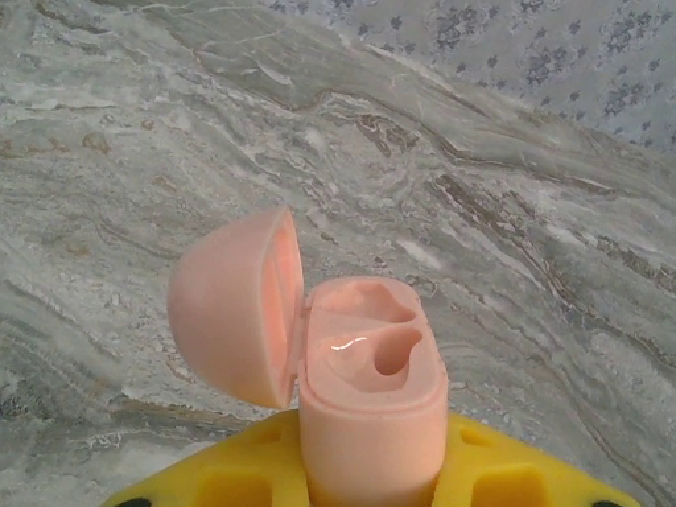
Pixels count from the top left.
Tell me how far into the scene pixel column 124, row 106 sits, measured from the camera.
0.316m

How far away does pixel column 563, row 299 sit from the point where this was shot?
0.365m

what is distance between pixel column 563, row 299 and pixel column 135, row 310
0.284m

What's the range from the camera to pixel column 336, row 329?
0.079m

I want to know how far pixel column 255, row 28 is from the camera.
0.428m

